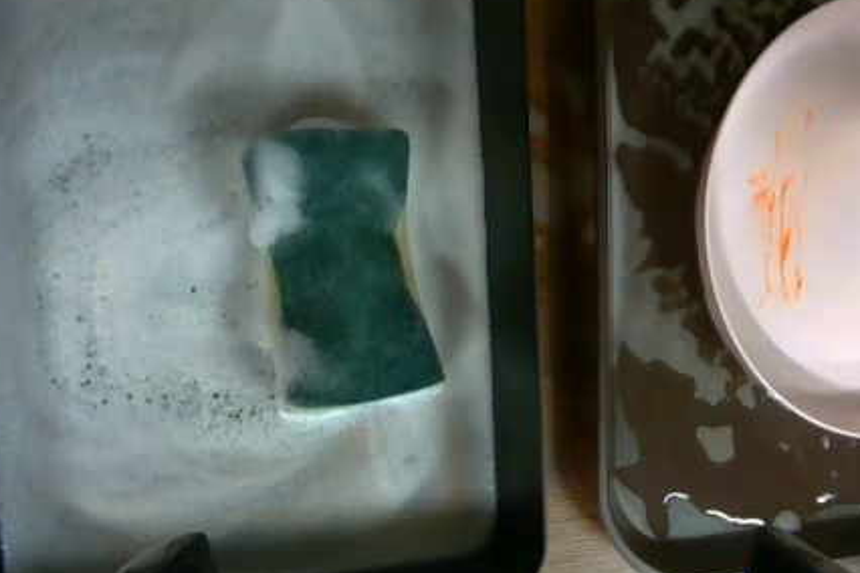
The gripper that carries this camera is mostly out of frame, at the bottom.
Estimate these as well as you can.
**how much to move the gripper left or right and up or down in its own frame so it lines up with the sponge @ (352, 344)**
left: 43 millimeters, down: 24 millimeters

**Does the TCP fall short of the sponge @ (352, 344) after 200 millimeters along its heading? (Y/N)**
N

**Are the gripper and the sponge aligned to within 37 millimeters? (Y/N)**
N

